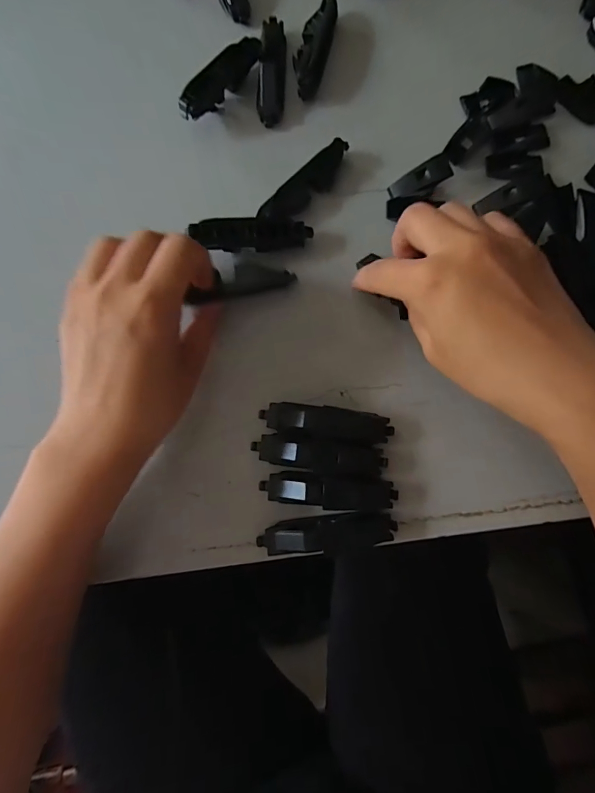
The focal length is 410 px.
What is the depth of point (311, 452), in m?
0.241
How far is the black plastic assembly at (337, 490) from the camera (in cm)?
24.6
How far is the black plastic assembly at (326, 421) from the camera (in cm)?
25.2
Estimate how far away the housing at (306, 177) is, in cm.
27.6
